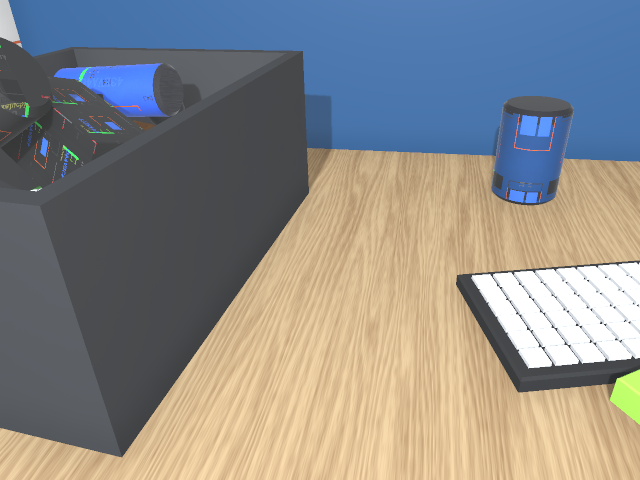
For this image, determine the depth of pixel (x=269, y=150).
Roughly 19.7 in.
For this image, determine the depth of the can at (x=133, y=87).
Roughly 20.5 in.
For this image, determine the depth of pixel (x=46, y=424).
Roughly 12.6 in.
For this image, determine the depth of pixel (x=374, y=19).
Roughly 27.1 in.
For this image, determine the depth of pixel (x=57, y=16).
Roughly 30.5 in.
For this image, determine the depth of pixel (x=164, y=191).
Roughly 13.0 in.
